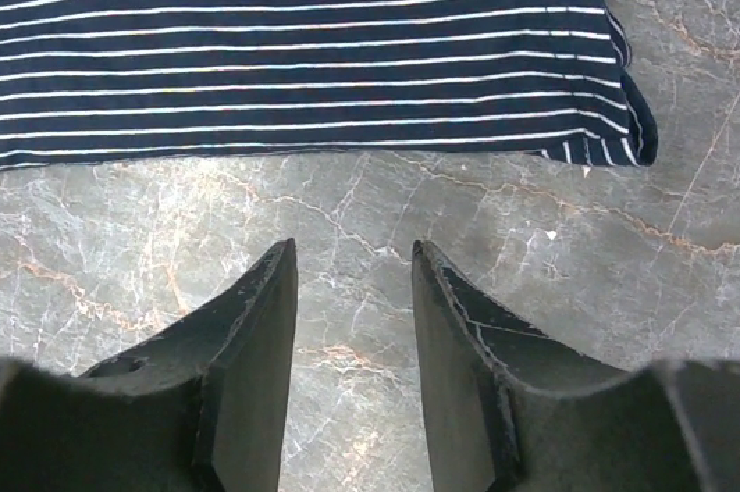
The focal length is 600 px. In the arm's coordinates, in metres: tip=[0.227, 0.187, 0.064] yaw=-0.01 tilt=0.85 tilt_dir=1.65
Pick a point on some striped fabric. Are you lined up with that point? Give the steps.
Striped fabric: pixel (106, 3)
Where the gripper would land if lowered vertically: (372, 227)
Error right in the image ≈ -0.091 m
Error up in the image ≈ 0.077 m
Image right, in the arm's axes = (cos(yaw), sin(yaw)) = (cos(-0.01), sin(-0.01)) = (1.000, -0.010)
Image up, in the arm's axes = (-sin(yaw), cos(yaw)) = (0.010, 1.000)
Move = error right × image right + error up × image up = -0.091 × (1.000, -0.010) + 0.077 × (0.010, 1.000) = (-0.090, 0.078) m
Target = tip + move = (0.227, 0.187) + (-0.090, 0.078) = (0.137, 0.265) m
Distance to move = √((-0.090)² + 0.078²) = 0.119 m
Lined up (within 0.02 m)? 0.119 ≥ 0.02, so no
